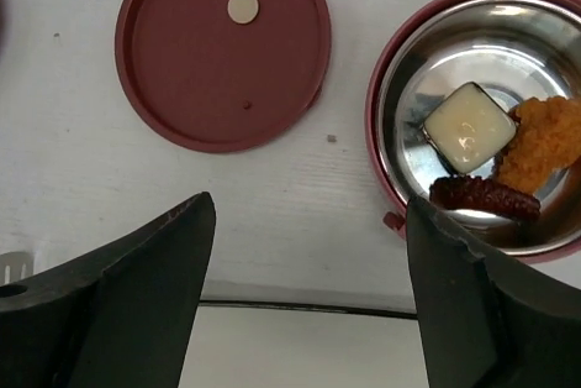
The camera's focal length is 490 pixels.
The lid at column 222, row 42 lies to the gripper's left.
The bowl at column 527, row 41 is positioned to the gripper's right.
Compared with the jaws, the orange nugget is off to the right.
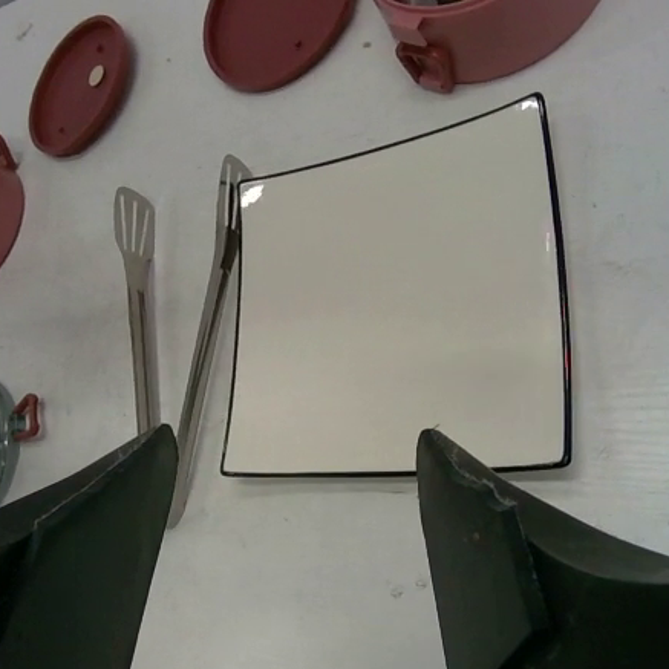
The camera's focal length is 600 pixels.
The lid at column 264, row 45 lies to the gripper's left.
The plate at column 403, row 302 is positioned to the gripper's right.
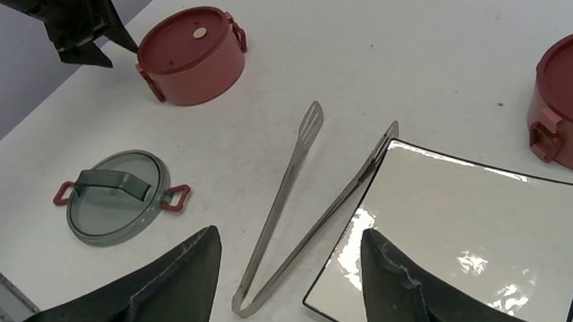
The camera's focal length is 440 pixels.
The looped handle at column 184, row 189 lies to the gripper's left.
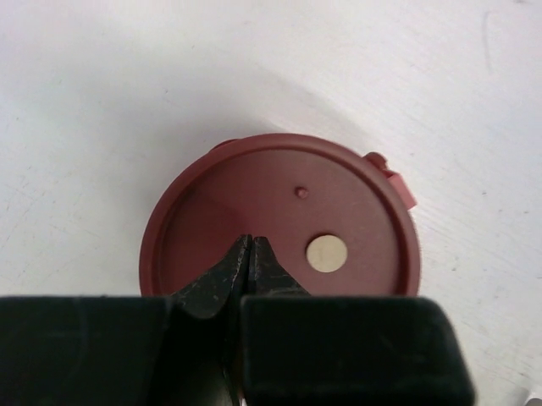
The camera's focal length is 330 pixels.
The lid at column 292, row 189 lies to the gripper's right.
